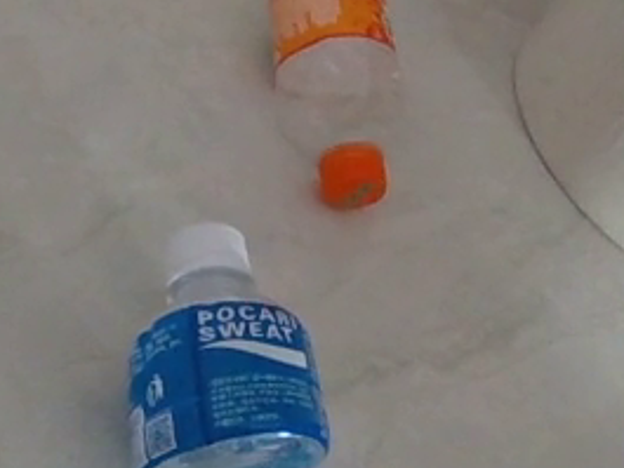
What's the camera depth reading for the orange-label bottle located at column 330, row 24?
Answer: 16.9 in
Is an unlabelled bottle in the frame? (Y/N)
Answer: N
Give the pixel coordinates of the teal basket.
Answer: I don't see any teal basket in this image.
